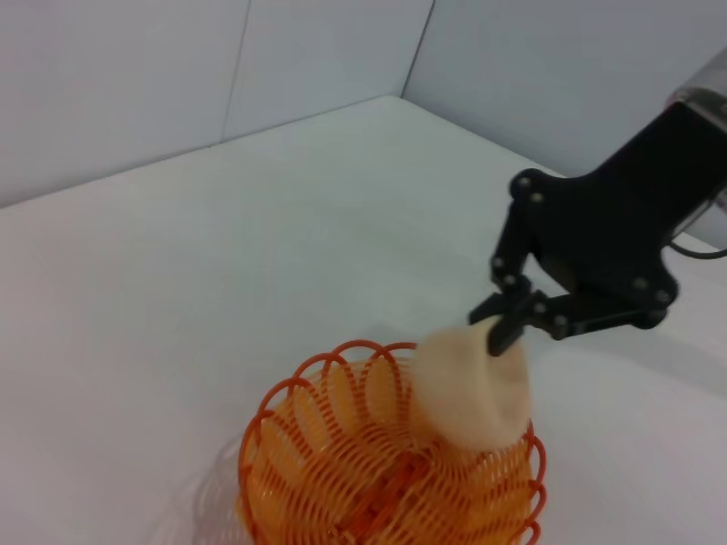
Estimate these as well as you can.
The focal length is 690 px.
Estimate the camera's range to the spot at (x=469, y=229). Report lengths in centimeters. 66.5 centimeters
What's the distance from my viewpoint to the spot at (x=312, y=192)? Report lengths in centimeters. 62.6 centimeters
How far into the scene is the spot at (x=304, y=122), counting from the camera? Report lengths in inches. 29.9 inches
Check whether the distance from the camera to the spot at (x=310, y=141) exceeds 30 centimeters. Yes
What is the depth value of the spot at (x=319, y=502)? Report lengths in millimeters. 326 millimeters
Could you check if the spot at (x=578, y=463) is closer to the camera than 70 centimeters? Yes
